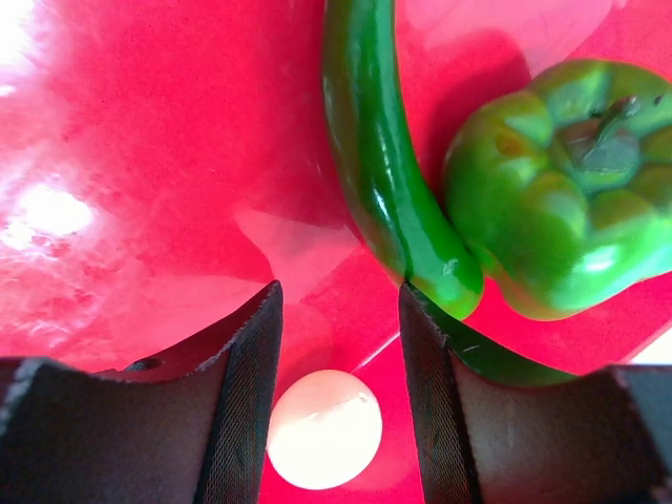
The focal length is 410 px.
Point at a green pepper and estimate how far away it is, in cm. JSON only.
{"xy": [559, 170], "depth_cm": 13.2}
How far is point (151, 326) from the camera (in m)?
0.152
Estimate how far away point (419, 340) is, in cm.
11.1
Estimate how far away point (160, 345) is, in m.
0.157
